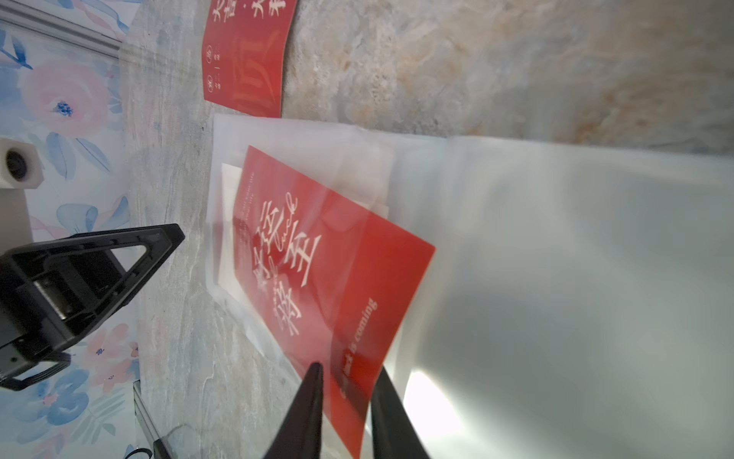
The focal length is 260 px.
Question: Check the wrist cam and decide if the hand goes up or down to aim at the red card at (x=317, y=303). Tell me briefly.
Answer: Up, toward the red card at (x=317, y=303).

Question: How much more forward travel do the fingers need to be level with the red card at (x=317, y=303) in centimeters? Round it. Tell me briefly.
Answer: Around 2 centimeters to go.

